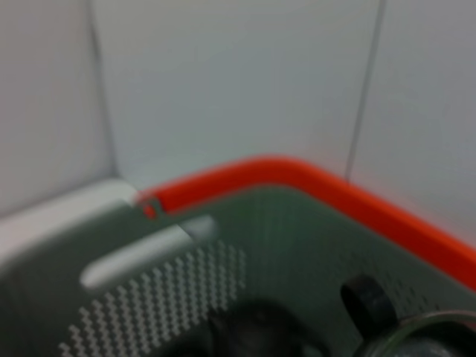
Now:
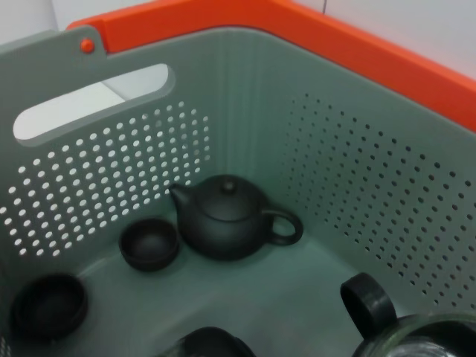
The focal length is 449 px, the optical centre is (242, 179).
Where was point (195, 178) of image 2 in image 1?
[231, 305]
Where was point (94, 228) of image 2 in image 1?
[139, 355]
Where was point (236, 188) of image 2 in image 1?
[268, 320]
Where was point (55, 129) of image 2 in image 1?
[114, 273]
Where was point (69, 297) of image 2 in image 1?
out of view
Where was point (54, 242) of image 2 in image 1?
out of view
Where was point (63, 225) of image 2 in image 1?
[113, 355]
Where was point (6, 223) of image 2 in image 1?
[63, 354]
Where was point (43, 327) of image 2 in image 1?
out of view
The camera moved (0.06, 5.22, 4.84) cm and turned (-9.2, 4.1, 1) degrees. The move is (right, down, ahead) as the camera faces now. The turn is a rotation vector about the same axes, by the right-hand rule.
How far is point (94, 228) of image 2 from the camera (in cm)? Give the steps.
Same point in image 1: (139, 355)
Lens distortion: small
With the camera's turn undone = (139, 355) rotated by (9.2, -4.1, -1) degrees = (113, 280)
Shift in y = 280 - 228 = 52 px
Pixels from centre = 280 - 179 = 101 px
Depth = (focal length · move down - pixels from centre · move ahead) / shift = (449 · 5.22 - 101 · 4.84) / 52 = (2343.78 - 488.84) / 52 = 1854.94 / 52 = 35.7 cm
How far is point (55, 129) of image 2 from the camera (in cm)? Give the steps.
Same point in image 1: (114, 273)
Lens distortion: small
With the camera's turn undone = (114, 273) rotated by (9.2, -4.1, -1) degrees = (83, 203)
Shift in y = 203 - 129 = 74 px
Pixels from centre = 203 - 179 = 24 px
Depth = (focal length · move down - pixels from centre · move ahead) / shift = (449 · 5.22 - 24 · 4.84) / 74 = (2343.78 - 116.16) / 74 = 2227.62 / 74 = 30.1 cm
